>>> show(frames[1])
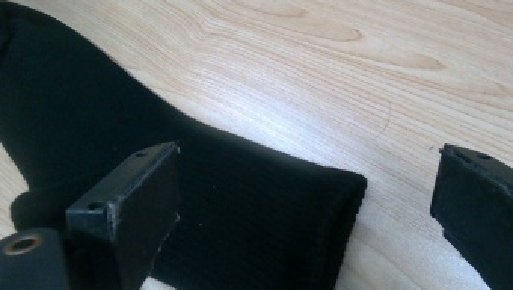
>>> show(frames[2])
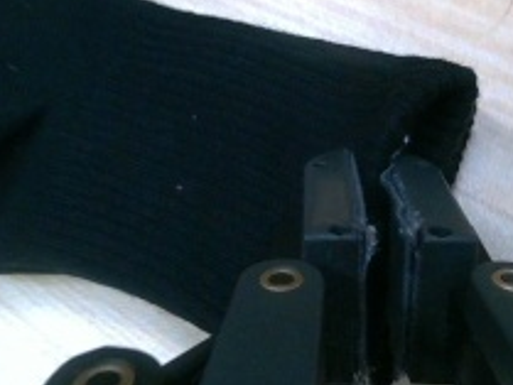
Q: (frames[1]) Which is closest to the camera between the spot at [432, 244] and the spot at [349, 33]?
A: That would be the spot at [432, 244].
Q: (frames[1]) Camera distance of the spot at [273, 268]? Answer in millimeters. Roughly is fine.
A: Estimated at 121 mm.
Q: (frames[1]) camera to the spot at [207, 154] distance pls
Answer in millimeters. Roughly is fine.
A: I'd estimate 164 mm.
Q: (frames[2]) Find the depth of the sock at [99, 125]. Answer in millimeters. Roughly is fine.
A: Roughly 150 mm.
